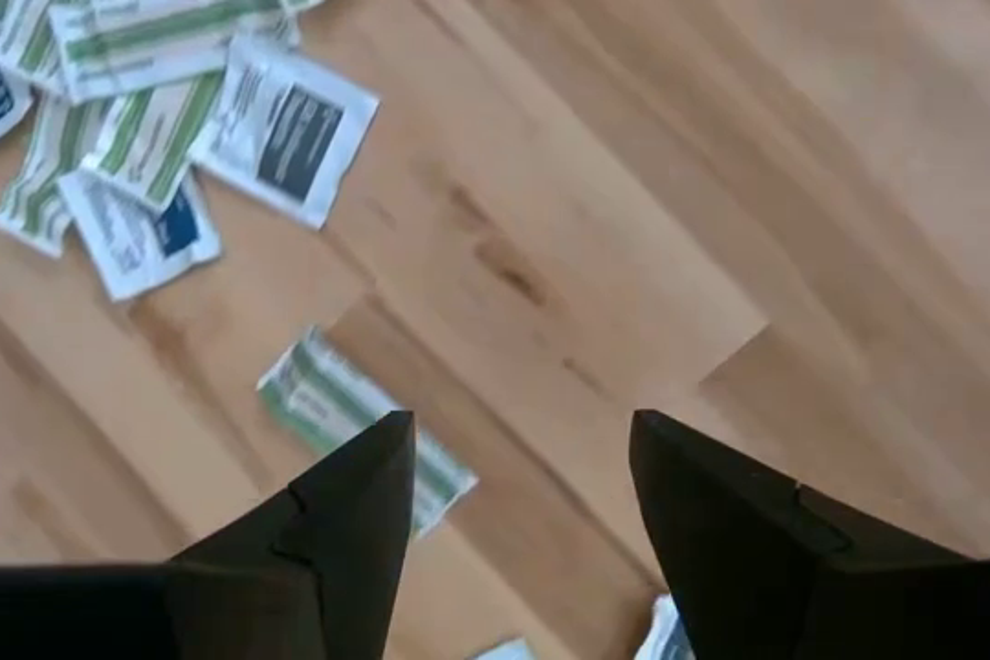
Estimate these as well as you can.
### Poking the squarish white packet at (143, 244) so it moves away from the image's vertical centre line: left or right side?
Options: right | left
right

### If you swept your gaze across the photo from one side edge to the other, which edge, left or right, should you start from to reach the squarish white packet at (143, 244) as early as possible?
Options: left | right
left

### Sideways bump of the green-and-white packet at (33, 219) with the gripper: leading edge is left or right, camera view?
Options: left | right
left

